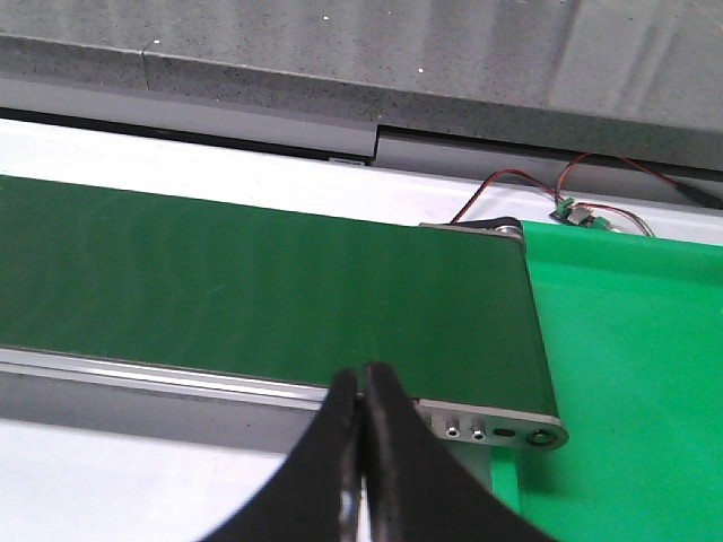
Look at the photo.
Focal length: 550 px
Question: Under 14 in from the camera, the spot at pixel (691, 160)?
Answer: No

Question: From the camera, how far is the spot at pixel (568, 358)?
Answer: About 16.1 in

Question: Find the distance between the spot at pixel (81, 403) and the camera.
Answer: About 12.6 in

Question: Which has the larger distance to the camera, the spot at pixel (672, 514) or the spot at pixel (609, 259)?
Answer: The spot at pixel (609, 259)

Question: 20 in: is the spot at pixel (54, 282) farther than that from the camera?
Answer: No

Question: If I'm looking through this camera, how far away is the spot at pixel (174, 322)?
Answer: About 12.6 in

